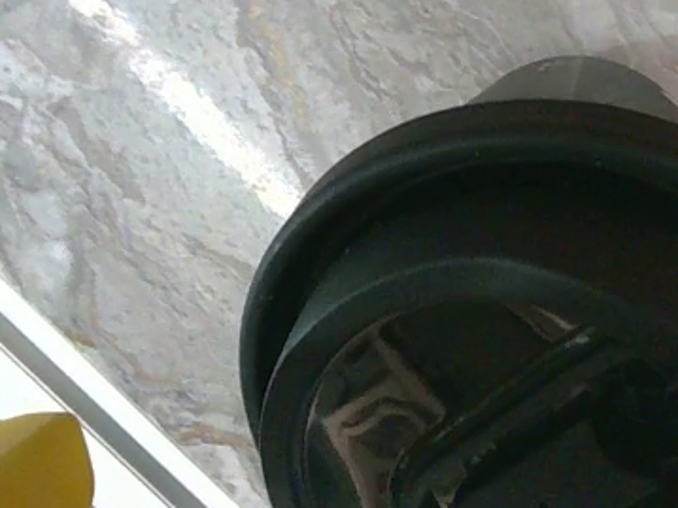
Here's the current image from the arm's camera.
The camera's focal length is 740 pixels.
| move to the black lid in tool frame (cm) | 1.1 right, 1.9 up and 0.2 back |
